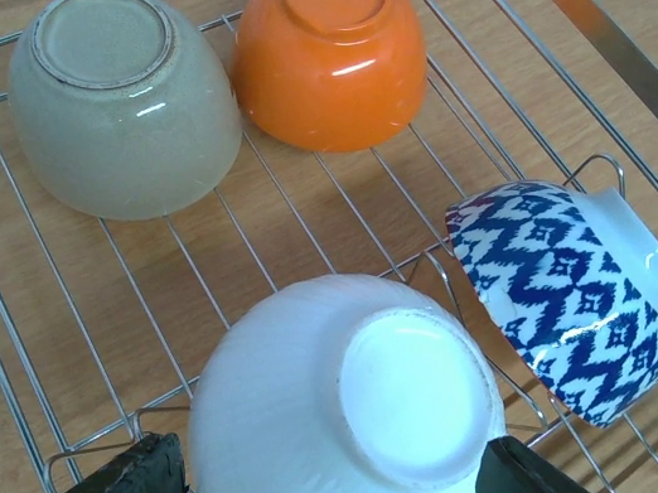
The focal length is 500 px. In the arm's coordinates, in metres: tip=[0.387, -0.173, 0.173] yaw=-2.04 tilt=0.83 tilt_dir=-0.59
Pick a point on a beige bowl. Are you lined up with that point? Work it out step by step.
Beige bowl: at (125, 110)
Where the gripper would land, going straight down: (310, 467)
Gap right in the image ≈ -0.080 m
Gap up in the image ≈ 0.143 m
Image right, in the arm's axes = (cos(yaw), sin(yaw)) = (cos(-2.04), sin(-2.04)) = (-0.452, -0.892)
Image up, in the arm's axes = (-sin(yaw), cos(yaw)) = (0.892, -0.452)
Move = gap right · image right + gap up · image up = -0.080 · (-0.452, -0.892) + 0.143 · (0.892, -0.452) = (0.164, 0.007) m
New position = tip + move = (0.387, -0.173) + (0.164, 0.007) = (0.551, -0.166) m
Distance to move = √(0.164² + 0.007²) = 0.164 m
Lined up (within 0.02 m)? 0.164 ≥ 0.02, so no
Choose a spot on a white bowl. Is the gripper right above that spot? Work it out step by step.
White bowl: at (347, 411)
Where the gripper would land, going straight down: (310, 467)
Gap right in the image ≈ 0.010 m
Gap up in the image ≈ 0.015 m
Image right, in the arm's axes = (cos(yaw), sin(yaw)) = (cos(-2.04), sin(-2.04)) = (-0.452, -0.892)
Image up, in the arm's axes = (-sin(yaw), cos(yaw)) = (0.892, -0.452)
Move = gap right · image right + gap up · image up = 0.010 · (-0.452, -0.892) + 0.015 · (0.892, -0.452) = (0.009, -0.016) m
New position = tip + move = (0.387, -0.173) + (0.009, -0.016) = (0.396, -0.189) m
Distance to move = √(0.009² + (-0.016)²) = 0.018 m
Lined up (within 0.02 m)? 0.018 < 0.02, so yes
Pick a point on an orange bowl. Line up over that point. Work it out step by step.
Orange bowl: at (329, 64)
Where the gripper would land, going straight down: (310, 467)
Gap right in the image ≈ 0.009 m
Gap up in the image ≈ 0.190 m
Image right, in the arm's axes = (cos(yaw), sin(yaw)) = (cos(-2.04), sin(-2.04)) = (-0.452, -0.892)
Image up, in the arm's axes = (-sin(yaw), cos(yaw)) = (0.892, -0.452)
Move = gap right · image right + gap up · image up = 0.009 · (-0.452, -0.892) + 0.190 · (0.892, -0.452) = (0.165, -0.094) m
New position = tip + move = (0.387, -0.173) + (0.165, -0.094) = (0.552, -0.267) m
Distance to move = √(0.165² + (-0.094)²) = 0.190 m
Lined up before the move (within 0.02 m)? 0.190 ≥ 0.02, so no
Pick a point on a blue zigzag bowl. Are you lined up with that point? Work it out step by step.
Blue zigzag bowl: at (574, 279)
Where the gripper would land, going straight down: (310, 467)
Gap right in the image ≈ 0.091 m
Gap up in the image ≈ 0.063 m
Image right, in the arm's axes = (cos(yaw), sin(yaw)) = (cos(-2.04), sin(-2.04)) = (-0.452, -0.892)
Image up, in the arm's axes = (-sin(yaw), cos(yaw)) = (0.892, -0.452)
Move = gap right · image right + gap up · image up = 0.091 · (-0.452, -0.892) + 0.063 · (0.892, -0.452) = (0.015, -0.110) m
New position = tip + move = (0.387, -0.173) + (0.015, -0.110) = (0.402, -0.283) m
Distance to move = √(0.015² + (-0.110)²) = 0.111 m
Lined up (within 0.02 m)? 0.111 ≥ 0.02, so no
